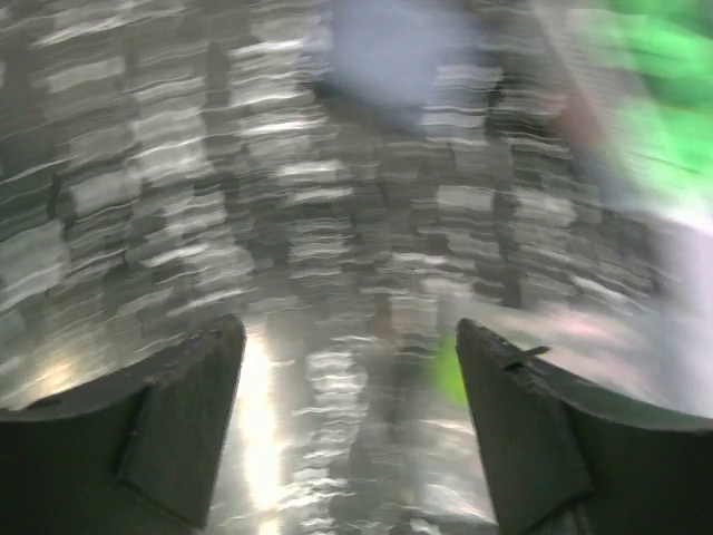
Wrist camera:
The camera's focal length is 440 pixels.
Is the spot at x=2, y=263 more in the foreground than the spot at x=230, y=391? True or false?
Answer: False
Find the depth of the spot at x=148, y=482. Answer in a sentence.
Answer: The camera's distance to the spot at x=148, y=482 comes out to 8.1 centimeters.
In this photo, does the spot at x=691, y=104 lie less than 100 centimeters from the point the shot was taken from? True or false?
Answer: True
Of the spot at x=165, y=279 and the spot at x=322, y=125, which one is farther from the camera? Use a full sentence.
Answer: From the camera's viewpoint, the farther of the spot at x=322, y=125 and the spot at x=165, y=279 is the spot at x=322, y=125.
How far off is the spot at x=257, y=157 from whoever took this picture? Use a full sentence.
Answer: Seen from the camera, the spot at x=257, y=157 lies at a depth of 42.7 centimeters.
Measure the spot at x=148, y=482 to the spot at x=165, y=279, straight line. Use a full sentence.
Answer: The Euclidean distance from the spot at x=148, y=482 to the spot at x=165, y=279 measures 32.8 centimeters.
